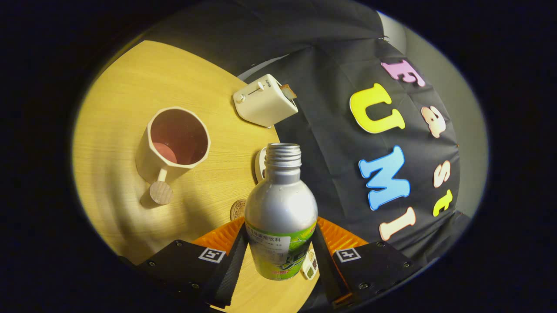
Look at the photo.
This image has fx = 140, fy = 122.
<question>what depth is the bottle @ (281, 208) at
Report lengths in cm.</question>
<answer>9.4 cm</answer>
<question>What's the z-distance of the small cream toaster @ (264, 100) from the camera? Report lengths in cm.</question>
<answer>38.9 cm</answer>
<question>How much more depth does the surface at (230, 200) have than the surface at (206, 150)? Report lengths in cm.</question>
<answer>12.1 cm</answer>
